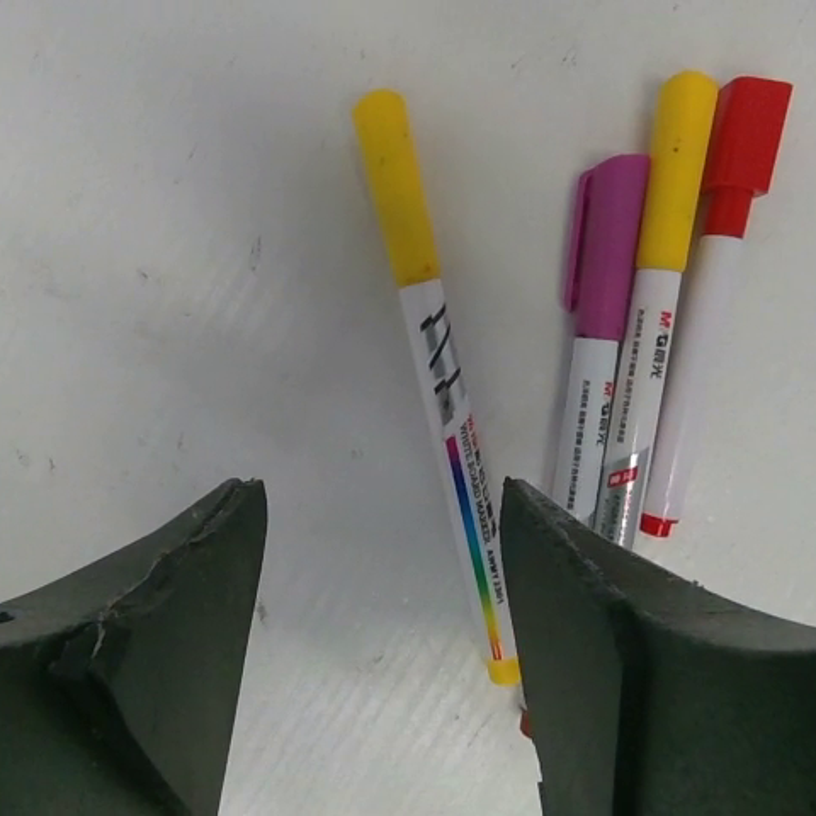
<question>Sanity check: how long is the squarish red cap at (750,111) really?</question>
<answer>3 centimetres</answer>
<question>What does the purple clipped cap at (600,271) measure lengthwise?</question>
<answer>4 centimetres</answer>
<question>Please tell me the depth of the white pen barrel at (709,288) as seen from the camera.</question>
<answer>15 centimetres</answer>
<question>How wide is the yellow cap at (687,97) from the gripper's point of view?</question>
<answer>1 centimetre</answer>
